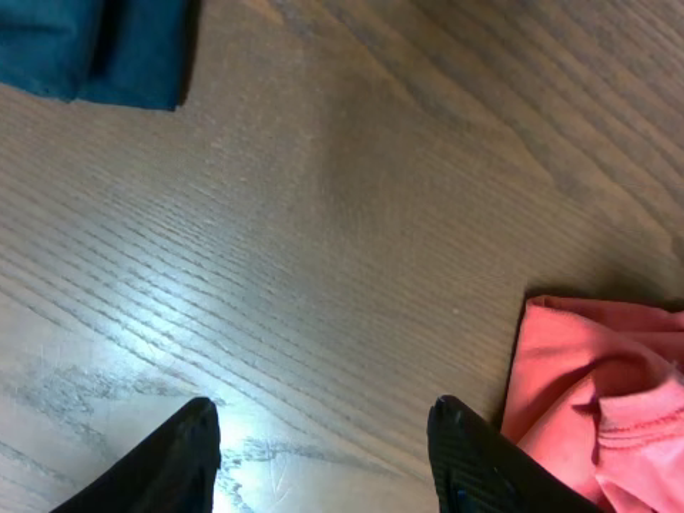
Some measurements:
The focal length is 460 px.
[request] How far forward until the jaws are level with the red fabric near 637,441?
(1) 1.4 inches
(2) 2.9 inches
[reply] 2
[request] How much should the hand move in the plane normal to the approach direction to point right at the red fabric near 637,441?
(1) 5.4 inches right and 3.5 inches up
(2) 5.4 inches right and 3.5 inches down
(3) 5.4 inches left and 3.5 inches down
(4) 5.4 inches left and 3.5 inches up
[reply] 2
